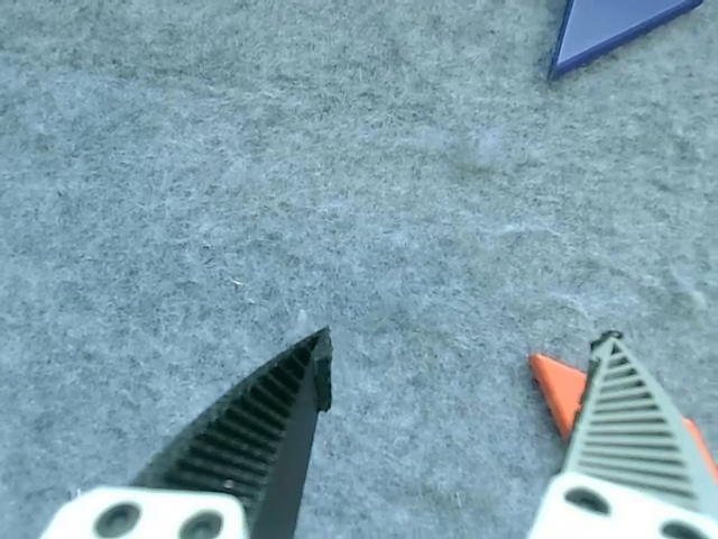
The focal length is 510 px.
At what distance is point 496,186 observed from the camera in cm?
17.9

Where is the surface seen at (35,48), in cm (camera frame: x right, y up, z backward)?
(-13.1, 9.0, -20.5)

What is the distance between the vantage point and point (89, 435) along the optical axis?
0.167 meters

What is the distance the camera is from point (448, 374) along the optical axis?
16.5 centimetres

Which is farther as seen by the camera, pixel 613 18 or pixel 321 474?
pixel 613 18

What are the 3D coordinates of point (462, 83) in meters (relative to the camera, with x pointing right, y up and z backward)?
(0.039, 0.069, -0.189)

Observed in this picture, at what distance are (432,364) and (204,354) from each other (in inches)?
3.01

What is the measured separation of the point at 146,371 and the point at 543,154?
0.157m

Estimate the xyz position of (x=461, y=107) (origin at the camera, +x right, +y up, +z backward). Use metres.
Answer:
(0.038, 0.060, -0.187)

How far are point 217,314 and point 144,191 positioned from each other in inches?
2.17

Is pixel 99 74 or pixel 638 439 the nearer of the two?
pixel 638 439

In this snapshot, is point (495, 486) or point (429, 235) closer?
point (495, 486)

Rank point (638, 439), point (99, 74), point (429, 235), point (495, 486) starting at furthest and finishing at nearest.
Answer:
point (99, 74)
point (429, 235)
point (495, 486)
point (638, 439)

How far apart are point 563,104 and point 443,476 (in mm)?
136

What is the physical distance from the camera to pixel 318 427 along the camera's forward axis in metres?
0.163

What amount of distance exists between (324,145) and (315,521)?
0.417ft

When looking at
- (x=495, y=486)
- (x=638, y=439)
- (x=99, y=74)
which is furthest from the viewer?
(x=99, y=74)

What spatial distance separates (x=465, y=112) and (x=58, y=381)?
17.1 cm

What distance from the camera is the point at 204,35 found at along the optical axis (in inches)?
7.93

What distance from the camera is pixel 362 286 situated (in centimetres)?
17.3

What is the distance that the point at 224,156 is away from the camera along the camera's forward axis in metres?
0.189

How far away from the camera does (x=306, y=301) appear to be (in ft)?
0.569

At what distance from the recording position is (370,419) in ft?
0.534
